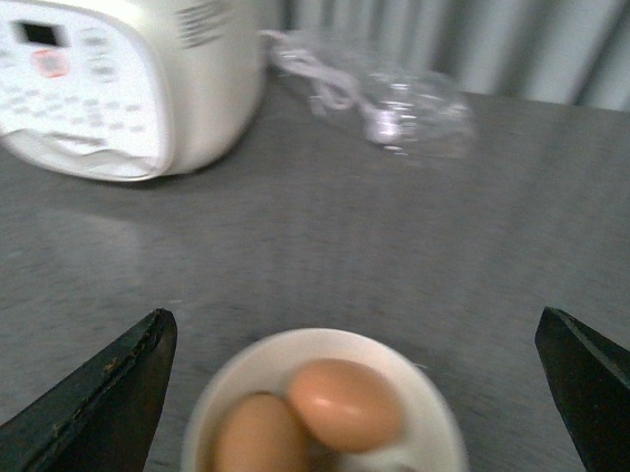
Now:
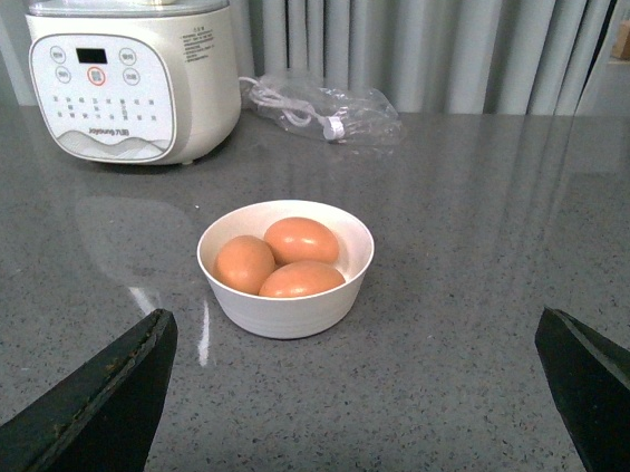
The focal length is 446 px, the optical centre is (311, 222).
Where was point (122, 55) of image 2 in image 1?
[88, 37]
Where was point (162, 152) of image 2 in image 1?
[150, 171]
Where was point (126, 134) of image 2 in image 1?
[100, 144]
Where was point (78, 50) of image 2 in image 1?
[22, 23]
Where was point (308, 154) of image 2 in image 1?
[347, 165]
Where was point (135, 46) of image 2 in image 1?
[108, 26]
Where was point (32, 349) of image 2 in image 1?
out of view
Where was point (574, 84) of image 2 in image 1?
out of view
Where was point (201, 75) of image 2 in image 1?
[207, 66]
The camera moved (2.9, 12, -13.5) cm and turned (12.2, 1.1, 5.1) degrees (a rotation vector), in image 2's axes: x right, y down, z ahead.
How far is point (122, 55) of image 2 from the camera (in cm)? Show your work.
Same point in image 1: (88, 37)
Lens distortion: small
With the camera's turn undone = (88, 37) rotated by (-12.2, -1.1, -5.1) degrees = (80, 159)
Parallax in y = 159 - 55 = 104 px
Pixels from centre = 159 - 222 = -63 px
Depth = (focal length * move down - pixels from centre * move ahead) / parallax = (446 * 12 - (-63) * (-13.5)) / 104 = (5352 - 850.5) / 104 = 4501.5 / 104 = 43.3 cm
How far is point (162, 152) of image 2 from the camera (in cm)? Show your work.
Same point in image 1: (150, 171)
Lens distortion: small
With the camera's turn undone = (150, 171) rotated by (-12.2, -1.1, -5.1) degrees = (140, 281)
Parallax in y = 281 - 152 = 129 px
Pixels from centre = 281 - 222 = 59 px
Depth = (focal length * move down - pixels from centre * move ahead) / parallax = (446 * 12 - 59 * (-13.5)) / 129 = (5352 - (-796.5)) / 129 = 6148.5 / 129 = 47.7 cm
